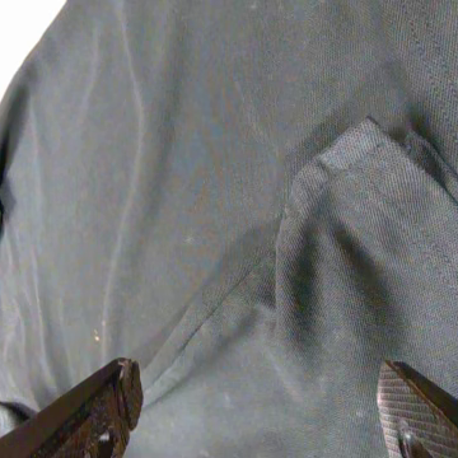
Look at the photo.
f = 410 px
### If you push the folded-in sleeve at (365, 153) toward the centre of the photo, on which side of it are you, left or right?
right

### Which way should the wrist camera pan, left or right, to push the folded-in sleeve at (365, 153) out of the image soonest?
left

